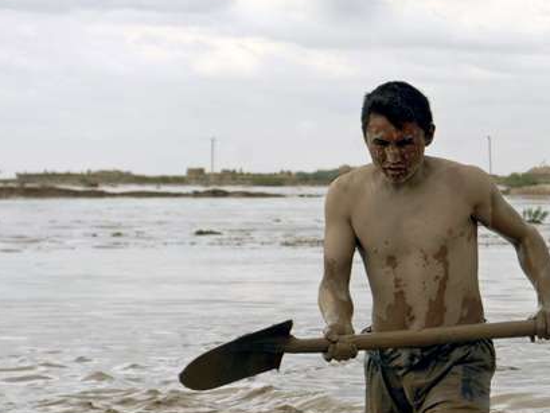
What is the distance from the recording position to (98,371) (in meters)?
9.12

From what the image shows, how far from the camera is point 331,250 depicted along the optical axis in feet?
17.5

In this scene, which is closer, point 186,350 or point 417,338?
point 417,338

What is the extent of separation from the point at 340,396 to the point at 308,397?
0.61 ft

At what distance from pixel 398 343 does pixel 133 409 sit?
3.18 metres

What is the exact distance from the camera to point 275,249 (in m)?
22.3

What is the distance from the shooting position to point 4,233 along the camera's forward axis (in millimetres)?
29017

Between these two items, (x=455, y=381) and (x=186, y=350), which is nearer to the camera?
(x=455, y=381)

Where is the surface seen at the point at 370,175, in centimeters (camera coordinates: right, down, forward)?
(37, -12, 537)

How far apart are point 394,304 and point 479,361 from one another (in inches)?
15.1

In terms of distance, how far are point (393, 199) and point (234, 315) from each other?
708 centimetres

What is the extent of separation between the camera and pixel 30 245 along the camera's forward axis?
24.1 metres

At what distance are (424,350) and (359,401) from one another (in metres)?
2.69

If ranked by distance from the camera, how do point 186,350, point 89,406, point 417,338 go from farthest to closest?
point 186,350 > point 89,406 > point 417,338

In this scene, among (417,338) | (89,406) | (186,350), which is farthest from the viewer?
(186,350)

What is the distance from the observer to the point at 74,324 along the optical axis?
11729 mm

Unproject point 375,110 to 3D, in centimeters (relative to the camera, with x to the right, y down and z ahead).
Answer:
(37, -35, 511)

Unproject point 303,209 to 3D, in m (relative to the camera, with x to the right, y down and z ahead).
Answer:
(0.95, 0.09, 47.32)

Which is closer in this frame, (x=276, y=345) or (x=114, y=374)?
(x=276, y=345)

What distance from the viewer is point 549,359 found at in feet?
30.5

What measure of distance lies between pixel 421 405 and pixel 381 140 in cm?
102

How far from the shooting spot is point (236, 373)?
5624 mm

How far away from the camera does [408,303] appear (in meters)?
5.25
